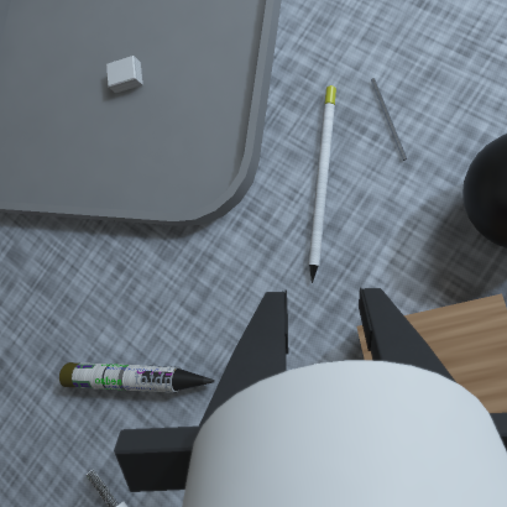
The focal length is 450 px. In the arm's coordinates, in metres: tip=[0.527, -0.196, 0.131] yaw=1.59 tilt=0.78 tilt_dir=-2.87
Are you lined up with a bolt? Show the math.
Bolt: at (108, 497)
Where the gripper would land if lowered vertically: (363, 312)
Offset right in the image: about -0.172 m
Offset up in the image: about -0.114 m
Image right, in the arm's axes = (cos(yaw), sin(yaw)) = (cos(1.59), sin(1.59)) = (-0.019, 1.000)
Image up, in the arm's axes = (-sin(yaw), cos(yaw)) = (-1.000, -0.019)
Move = offset right * image right + offset up * image up = -0.172 * (-0.019, 1.000) + (-0.114) * (-1.000, -0.019) = (0.117, -0.170) m
Target = tip + move = (0.527, -0.196) + (0.117, -0.170) = (0.644, -0.366) m
Length of the move = sqrt(0.117^2 + (-0.170)^2) = 0.206 m
Lined up (within 0.02 m)? 0.206 >= 0.02, so no
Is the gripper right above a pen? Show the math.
Pen: at (322, 181)
Where the gripper would land if lowered vertically: (363, 312)
Offset right in the image: about -0.021 m
Offset up in the image: about 0.087 m
Image right, in the arm's axes = (cos(yaw), sin(yaw)) = (cos(1.59), sin(1.59)) = (-0.019, 1.000)
Image up, in the arm's axes = (-sin(yaw), cos(yaw)) = (-1.000, -0.019)
Move = offset right * image right + offset up * image up = -0.021 * (-0.019, 1.000) + 0.087 * (-1.000, -0.019) = (-0.087, -0.023) m
Target = tip + move = (0.527, -0.196) + (-0.087, -0.023) = (0.440, -0.219) m
Length of the move = sqrt((-0.087)^2 + (-0.023)^2) = 0.090 m
Lined up (within 0.02 m)? 0.090 >= 0.02, so no
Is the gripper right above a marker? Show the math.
Marker: at (130, 377)
Where the gripper would land if lowered vertically: (363, 312)
Offset right in the image: about -0.154 m
Offset up in the image: about -0.037 m
Image right, in the arm's axes = (cos(yaw), sin(yaw)) = (cos(1.59), sin(1.59)) = (-0.019, 1.000)
Image up, in the arm's axes = (-sin(yaw), cos(yaw)) = (-1.000, -0.019)
Move = offset right * image right + offset up * image up = -0.154 * (-0.019, 1.000) + (-0.037) * (-1.000, -0.019) = (0.040, -0.153) m
Target = tip + move = (0.527, -0.196) + (0.040, -0.153) = (0.567, -0.349) m
Length of the move = sqrt(0.040^2 + (-0.153)^2) = 0.158 m
Lined up (within 0.02 m)? 0.158 >= 0.02, so no
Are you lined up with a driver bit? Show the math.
Driver bit: at (388, 119)
Where the gripper would land if lowered vertically: (363, 312)
Offset right in the image: about 0.025 m
Offset up in the image: about 0.128 m
Image right, in the arm's axes = (cos(yaw), sin(yaw)) = (cos(1.59), sin(1.59)) = (-0.019, 1.000)
Image up, in the arm's axes = (-sin(yaw), cos(yaw)) = (-1.000, -0.019)
Move = offset right * image right + offset up * image up = 0.025 * (-0.019, 1.000) + 0.128 * (-1.000, -0.019) = (-0.128, 0.023) m
Target = tip + move = (0.527, -0.196) + (-0.128, 0.023) = (0.399, -0.173) m
Length of the move = sqrt((-0.128)^2 + 0.023^2) = 0.130 m
Lined up (within 0.02 m)? 0.130 >= 0.02, so no
